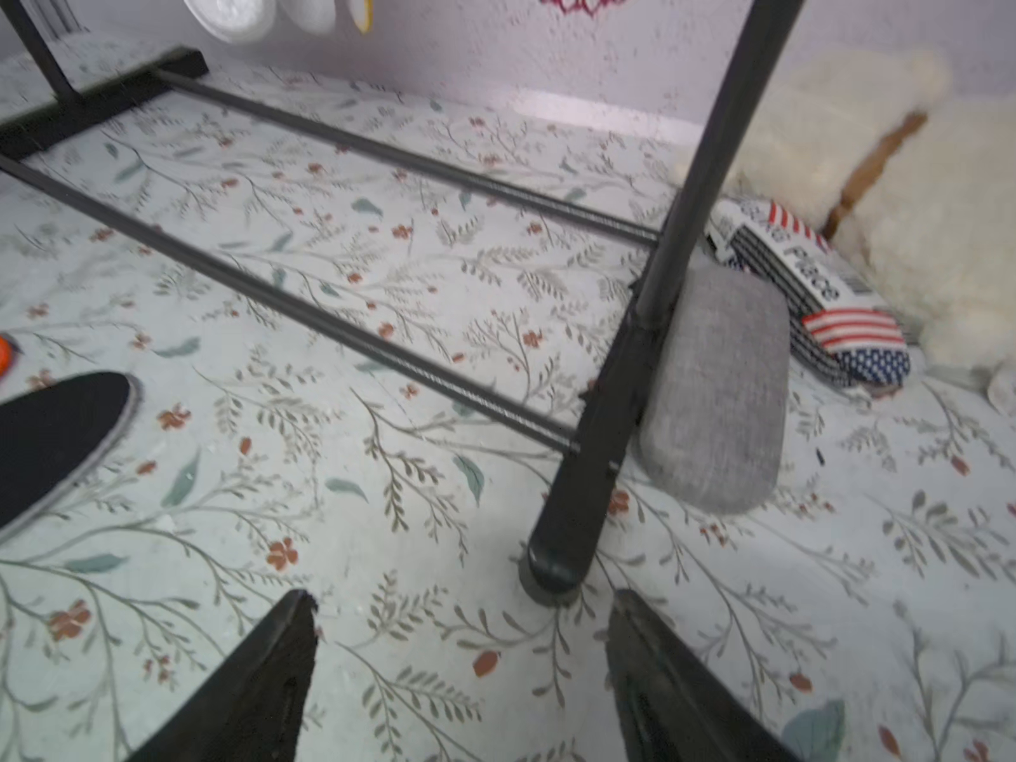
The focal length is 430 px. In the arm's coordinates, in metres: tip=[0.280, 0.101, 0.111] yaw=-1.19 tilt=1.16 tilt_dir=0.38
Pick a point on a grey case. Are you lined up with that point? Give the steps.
Grey case: at (713, 397)
Going straight down, the gripper lands at: (462, 678)
Gap right in the image ≈ 0.123 m
Gap up in the image ≈ 0.105 m
Image right, in the arm's axes = (cos(yaw), sin(yaw)) = (cos(-1.19), sin(-1.19)) = (0.372, -0.928)
Image up, in the arm's axes = (-sin(yaw), cos(yaw)) = (0.928, 0.372)
Move = gap right × image right + gap up × image up = 0.123 × (0.372, -0.928) + 0.105 × (0.928, 0.372) = (0.143, -0.075) m
Goal = tip + move = (0.280, 0.101) + (0.143, -0.075) = (0.423, 0.026) m
Distance to move = √(0.143² + (-0.075)²) = 0.161 m
Lined up (within 0.02 m)? 0.161 ≥ 0.02, so no
